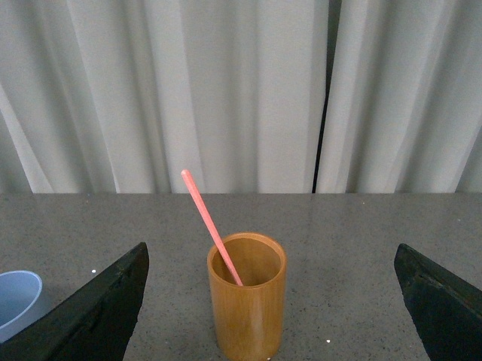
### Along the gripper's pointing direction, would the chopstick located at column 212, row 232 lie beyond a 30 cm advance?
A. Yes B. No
B. No

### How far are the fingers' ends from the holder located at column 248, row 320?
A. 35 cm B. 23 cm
B. 23 cm

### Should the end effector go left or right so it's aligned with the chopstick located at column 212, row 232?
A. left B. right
A. left

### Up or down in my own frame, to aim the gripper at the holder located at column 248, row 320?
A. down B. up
A. down

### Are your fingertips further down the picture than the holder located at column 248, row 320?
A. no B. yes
A. no

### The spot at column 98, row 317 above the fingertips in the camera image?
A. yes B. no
B. no

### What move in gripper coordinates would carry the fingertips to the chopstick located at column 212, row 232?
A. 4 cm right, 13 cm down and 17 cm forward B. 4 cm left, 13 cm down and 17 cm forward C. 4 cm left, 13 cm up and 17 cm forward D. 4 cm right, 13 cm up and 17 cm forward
B. 4 cm left, 13 cm down and 17 cm forward

